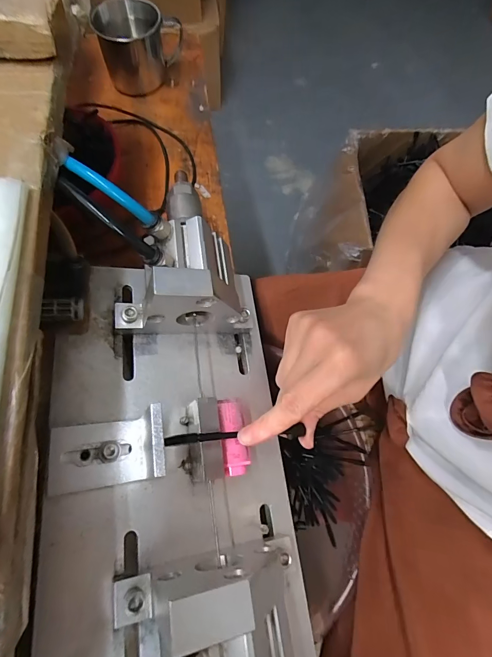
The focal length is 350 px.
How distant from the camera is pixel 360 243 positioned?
0.68m

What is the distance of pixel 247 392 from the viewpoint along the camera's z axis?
0.921ft

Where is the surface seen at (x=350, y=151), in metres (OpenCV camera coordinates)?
(0.224, -0.382, 0.735)

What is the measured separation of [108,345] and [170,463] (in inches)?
3.64

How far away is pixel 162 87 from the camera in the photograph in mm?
404

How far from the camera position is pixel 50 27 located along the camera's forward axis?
196mm

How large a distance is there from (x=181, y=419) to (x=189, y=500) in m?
0.05

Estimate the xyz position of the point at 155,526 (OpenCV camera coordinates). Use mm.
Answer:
(-56, 122, 222)

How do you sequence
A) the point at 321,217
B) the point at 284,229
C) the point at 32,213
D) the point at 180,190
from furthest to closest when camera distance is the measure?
the point at 284,229 > the point at 321,217 > the point at 180,190 > the point at 32,213

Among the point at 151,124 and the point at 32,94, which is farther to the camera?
the point at 151,124

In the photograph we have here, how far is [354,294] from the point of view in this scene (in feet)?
0.90

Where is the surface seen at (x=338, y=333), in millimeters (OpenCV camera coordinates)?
(56, 2, 217)

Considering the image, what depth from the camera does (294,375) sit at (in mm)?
228

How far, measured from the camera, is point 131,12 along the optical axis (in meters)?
0.37

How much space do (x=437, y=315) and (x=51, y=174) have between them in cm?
37.5

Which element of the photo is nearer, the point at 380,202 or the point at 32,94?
the point at 32,94

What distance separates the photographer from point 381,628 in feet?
1.14

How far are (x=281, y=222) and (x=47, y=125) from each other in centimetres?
142.1

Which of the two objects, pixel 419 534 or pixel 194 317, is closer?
pixel 194 317

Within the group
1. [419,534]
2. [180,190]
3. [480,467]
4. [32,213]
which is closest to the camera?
[32,213]

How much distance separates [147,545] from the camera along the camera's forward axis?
0.22m

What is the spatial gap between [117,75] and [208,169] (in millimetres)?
170

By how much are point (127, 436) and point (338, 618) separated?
332 millimetres
